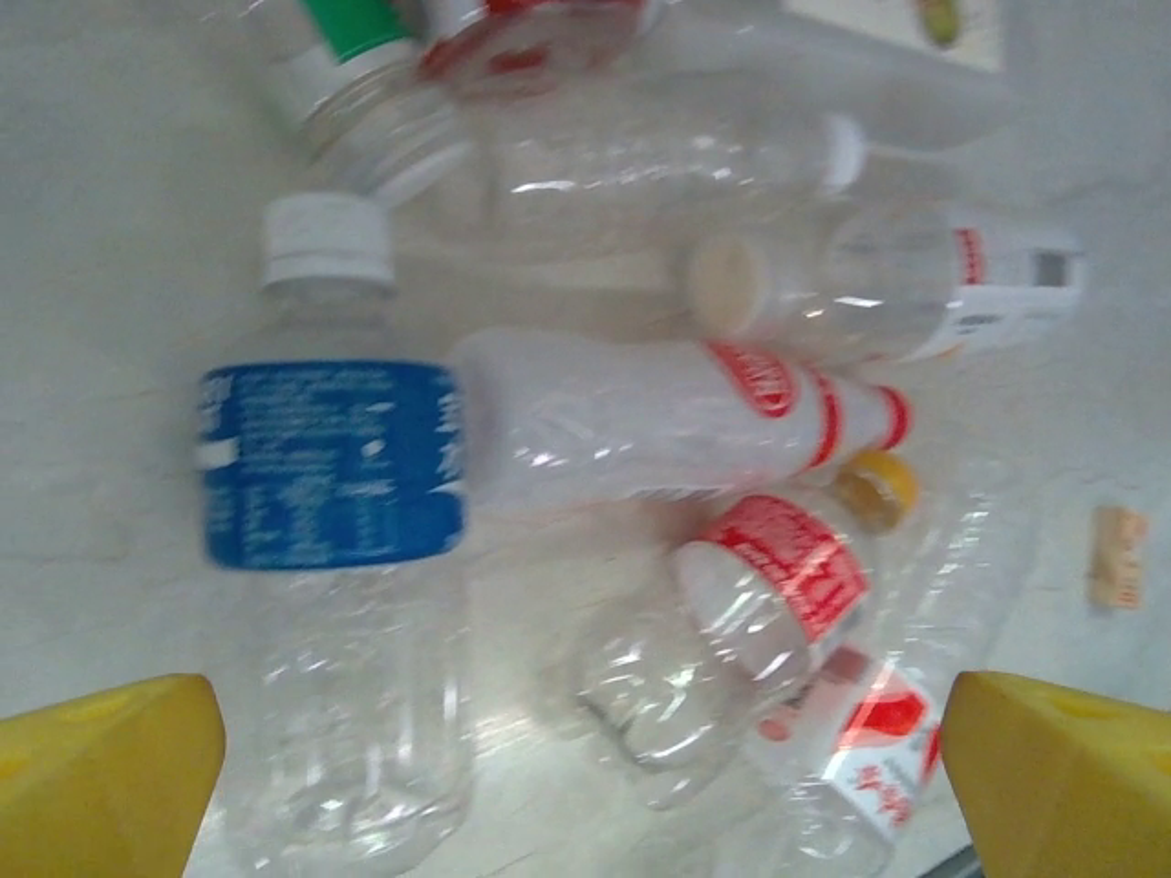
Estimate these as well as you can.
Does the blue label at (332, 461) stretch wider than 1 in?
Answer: yes
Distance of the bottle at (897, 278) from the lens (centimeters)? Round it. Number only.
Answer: 26
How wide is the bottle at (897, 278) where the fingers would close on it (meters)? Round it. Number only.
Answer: 0.06
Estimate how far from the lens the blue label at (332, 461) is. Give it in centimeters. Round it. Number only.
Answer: 15
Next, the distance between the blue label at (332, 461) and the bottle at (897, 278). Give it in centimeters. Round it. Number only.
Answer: 21
